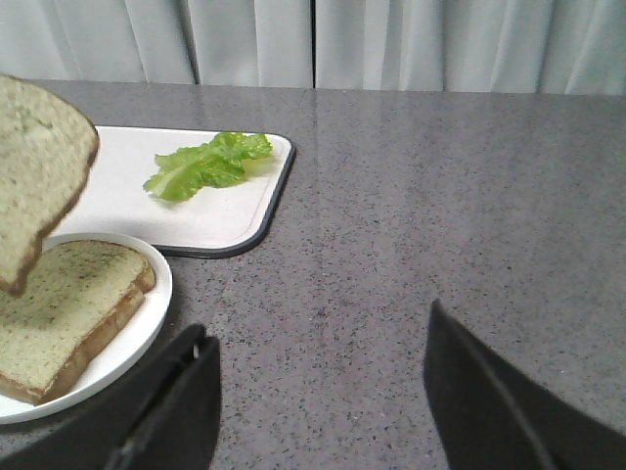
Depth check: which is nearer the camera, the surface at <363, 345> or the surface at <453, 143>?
the surface at <363, 345>

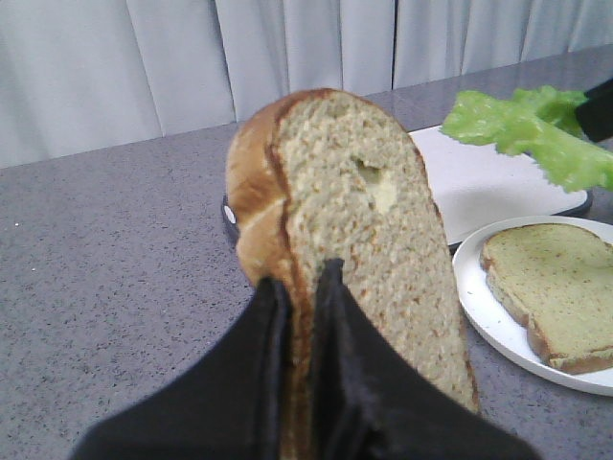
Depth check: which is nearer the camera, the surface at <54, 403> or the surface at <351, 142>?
the surface at <351, 142>

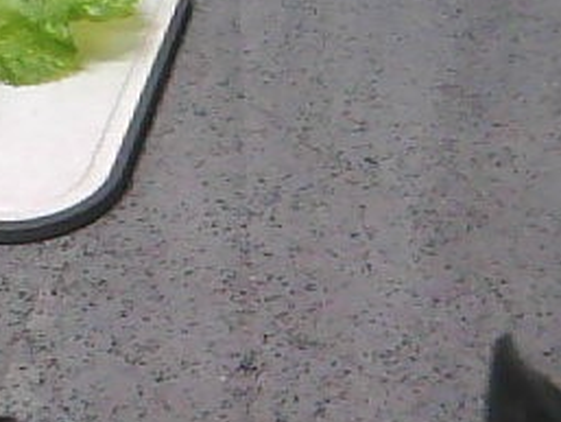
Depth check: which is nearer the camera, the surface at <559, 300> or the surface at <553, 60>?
the surface at <559, 300>

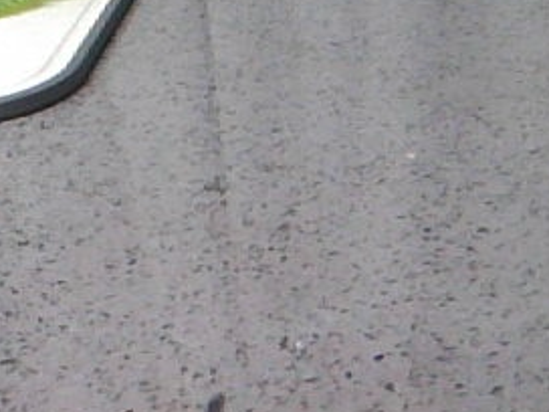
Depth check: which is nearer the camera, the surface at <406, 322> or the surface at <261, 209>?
the surface at <406, 322>

